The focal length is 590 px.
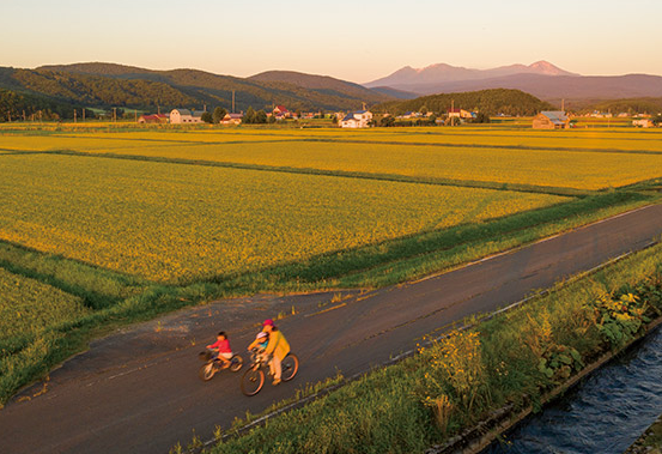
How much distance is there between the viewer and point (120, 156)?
65190 millimetres

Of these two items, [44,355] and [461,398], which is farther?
[44,355]

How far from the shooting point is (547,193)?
36403 millimetres

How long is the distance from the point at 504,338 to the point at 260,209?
19.7 metres

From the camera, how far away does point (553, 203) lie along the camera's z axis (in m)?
31.7

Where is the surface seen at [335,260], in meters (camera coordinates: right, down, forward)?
(0.16, 1.10, 19.46)

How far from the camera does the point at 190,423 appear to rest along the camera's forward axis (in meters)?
9.45

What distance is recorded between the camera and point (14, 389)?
34.8 feet

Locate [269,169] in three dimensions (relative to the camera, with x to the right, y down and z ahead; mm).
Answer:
(-5369, -5064, 51830)

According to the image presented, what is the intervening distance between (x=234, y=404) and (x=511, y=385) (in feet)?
16.2

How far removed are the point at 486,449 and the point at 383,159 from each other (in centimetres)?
5265

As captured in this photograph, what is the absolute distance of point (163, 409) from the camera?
32.4 feet

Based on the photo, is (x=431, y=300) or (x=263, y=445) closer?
(x=263, y=445)

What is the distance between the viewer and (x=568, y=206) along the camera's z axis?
30.8 m

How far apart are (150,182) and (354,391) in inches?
1363

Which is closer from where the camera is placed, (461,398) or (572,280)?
(461,398)

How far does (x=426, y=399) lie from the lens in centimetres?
933

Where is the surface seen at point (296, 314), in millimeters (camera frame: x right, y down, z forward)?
(-851, 2144, 14534)

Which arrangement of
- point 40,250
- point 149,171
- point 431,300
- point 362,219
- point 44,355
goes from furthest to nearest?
1. point 149,171
2. point 362,219
3. point 40,250
4. point 431,300
5. point 44,355

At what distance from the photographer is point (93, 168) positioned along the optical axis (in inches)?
2044

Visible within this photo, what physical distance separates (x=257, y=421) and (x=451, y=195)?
89.0 feet

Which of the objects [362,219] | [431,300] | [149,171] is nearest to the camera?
[431,300]

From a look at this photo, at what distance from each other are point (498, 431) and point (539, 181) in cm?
3529
